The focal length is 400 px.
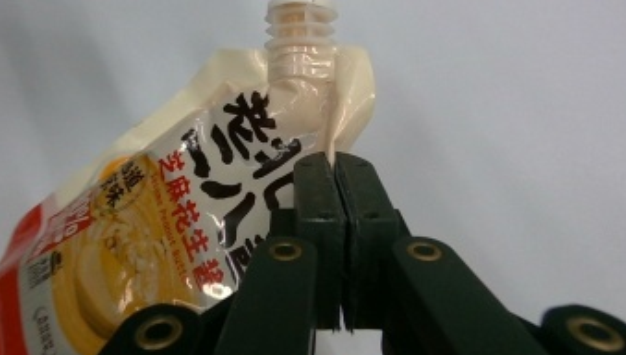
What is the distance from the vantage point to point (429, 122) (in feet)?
0.696

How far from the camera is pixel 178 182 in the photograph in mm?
105

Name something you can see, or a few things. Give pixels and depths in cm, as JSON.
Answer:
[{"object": "pouch", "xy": [181, 208], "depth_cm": 10.2}]

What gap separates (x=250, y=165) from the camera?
0.357 feet

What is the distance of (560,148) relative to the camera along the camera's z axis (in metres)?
0.216

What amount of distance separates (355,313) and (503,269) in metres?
0.133

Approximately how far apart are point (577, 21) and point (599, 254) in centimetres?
14.9

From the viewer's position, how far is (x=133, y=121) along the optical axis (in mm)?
192

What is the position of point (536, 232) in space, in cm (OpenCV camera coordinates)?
(10.6, 2.6, 19.6)

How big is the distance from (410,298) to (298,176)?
3.9 centimetres

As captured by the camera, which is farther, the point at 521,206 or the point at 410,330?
the point at 521,206

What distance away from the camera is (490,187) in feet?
0.663

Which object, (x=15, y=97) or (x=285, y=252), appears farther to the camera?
(x=15, y=97)

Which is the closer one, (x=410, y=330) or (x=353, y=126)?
(x=410, y=330)

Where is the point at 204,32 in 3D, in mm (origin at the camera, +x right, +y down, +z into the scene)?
(-61, -81, 217)

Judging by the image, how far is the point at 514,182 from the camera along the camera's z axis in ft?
0.673

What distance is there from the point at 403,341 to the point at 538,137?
0.186 m

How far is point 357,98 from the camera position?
0.384ft
